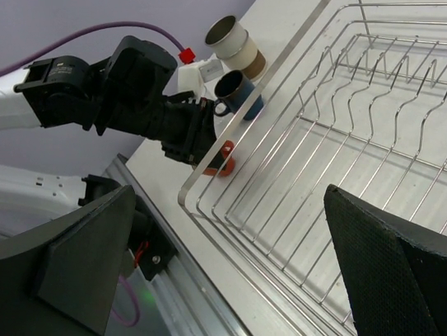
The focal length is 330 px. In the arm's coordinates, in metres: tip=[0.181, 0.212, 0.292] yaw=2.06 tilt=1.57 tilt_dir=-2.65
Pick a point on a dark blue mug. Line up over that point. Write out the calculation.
Dark blue mug: at (236, 91)
Going straight down, the gripper lands at: (392, 306)
Gap right in the picture ≈ -0.131 m
Gap up in the picture ≈ 0.336 m
Picture right, in the arm's axes = (cos(yaw), sin(yaw)) = (cos(2.06), sin(2.06)) = (-0.470, 0.883)
Picture up, in the arm's axes = (-sin(yaw), cos(yaw)) = (-0.883, -0.470)
Move = gap right * picture right + gap up * picture up = -0.131 * (-0.470, 0.883) + 0.336 * (-0.883, -0.470) = (-0.235, -0.274) m
Target = tip + move = (0.181, 0.212) + (-0.235, -0.274) = (-0.054, -0.062) m
Distance to move = sqrt((-0.235)^2 + (-0.274)^2) = 0.361 m
Lined up before moving (within 0.02 m)? 0.361 >= 0.02, so no
